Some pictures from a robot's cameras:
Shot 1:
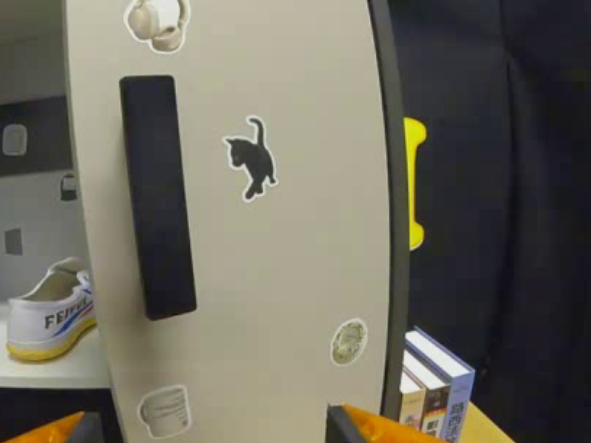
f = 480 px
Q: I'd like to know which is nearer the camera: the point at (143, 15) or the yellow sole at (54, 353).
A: The point at (143, 15)
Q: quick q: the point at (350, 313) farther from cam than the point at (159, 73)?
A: Yes
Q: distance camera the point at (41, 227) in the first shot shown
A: Roughly 600 millimeters
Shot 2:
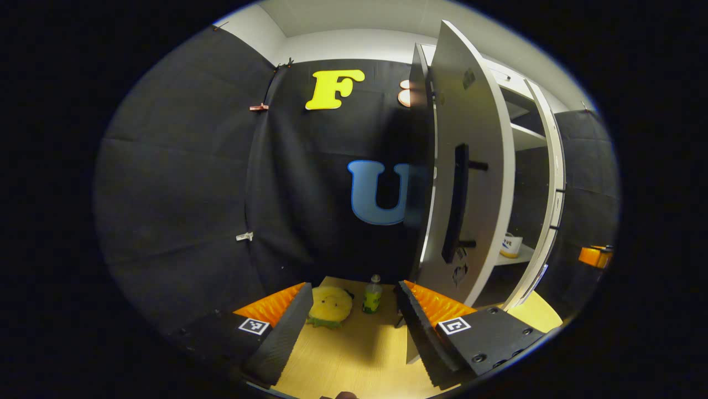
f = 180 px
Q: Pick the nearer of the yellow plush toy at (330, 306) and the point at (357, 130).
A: The yellow plush toy at (330, 306)
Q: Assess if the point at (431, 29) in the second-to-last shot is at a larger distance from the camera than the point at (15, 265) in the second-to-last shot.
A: Yes
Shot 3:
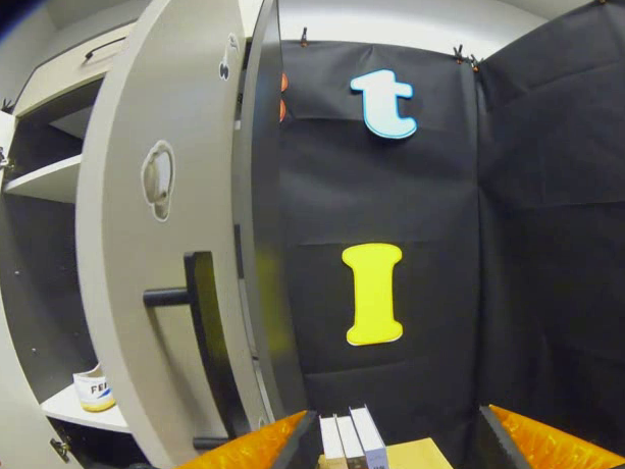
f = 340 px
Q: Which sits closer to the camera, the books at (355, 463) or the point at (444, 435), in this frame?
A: The books at (355, 463)
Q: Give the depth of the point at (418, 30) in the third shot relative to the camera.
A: Roughly 962 millimeters
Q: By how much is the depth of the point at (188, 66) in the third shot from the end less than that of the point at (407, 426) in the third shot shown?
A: 560 millimeters
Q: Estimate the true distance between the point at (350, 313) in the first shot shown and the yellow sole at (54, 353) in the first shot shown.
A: Roughly 294 millimeters
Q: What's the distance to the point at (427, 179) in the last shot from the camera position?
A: Roughly 908 millimeters
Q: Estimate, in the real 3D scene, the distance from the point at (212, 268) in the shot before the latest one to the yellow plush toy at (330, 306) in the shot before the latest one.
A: Roughly 499 millimeters
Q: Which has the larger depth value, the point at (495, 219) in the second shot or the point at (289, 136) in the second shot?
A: The point at (289, 136) in the second shot
